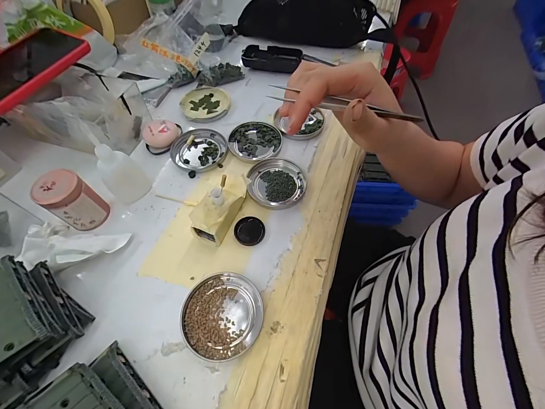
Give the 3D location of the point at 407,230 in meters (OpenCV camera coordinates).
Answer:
(0.581, 0.111, 1.084)

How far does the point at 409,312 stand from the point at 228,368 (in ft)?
0.60

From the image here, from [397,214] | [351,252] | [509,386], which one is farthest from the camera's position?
[397,214]

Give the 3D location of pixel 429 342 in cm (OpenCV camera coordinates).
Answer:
(12.7, 11.1, 20.3)

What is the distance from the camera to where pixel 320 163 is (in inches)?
14.09

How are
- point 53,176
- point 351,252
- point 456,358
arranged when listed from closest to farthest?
point 456,358 → point 53,176 → point 351,252

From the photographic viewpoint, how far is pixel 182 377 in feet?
0.75

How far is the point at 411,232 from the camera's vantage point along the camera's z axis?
1.07 m

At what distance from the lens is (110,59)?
474 mm

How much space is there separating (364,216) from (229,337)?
91.5 cm

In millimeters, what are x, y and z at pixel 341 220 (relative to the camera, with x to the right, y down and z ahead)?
(85, 20, 311)

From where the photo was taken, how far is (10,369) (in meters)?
0.20

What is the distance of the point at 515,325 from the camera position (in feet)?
0.55

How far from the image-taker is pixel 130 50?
0.48 meters

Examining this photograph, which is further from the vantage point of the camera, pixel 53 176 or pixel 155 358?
pixel 53 176

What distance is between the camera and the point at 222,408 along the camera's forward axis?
0.706ft

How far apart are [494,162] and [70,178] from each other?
45.4cm

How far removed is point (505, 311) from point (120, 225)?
1.226 ft

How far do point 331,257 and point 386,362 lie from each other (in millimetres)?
137

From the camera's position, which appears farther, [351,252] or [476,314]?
[351,252]

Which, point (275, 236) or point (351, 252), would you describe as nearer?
point (275, 236)

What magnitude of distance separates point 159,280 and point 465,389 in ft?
0.90

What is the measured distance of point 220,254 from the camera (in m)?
0.29
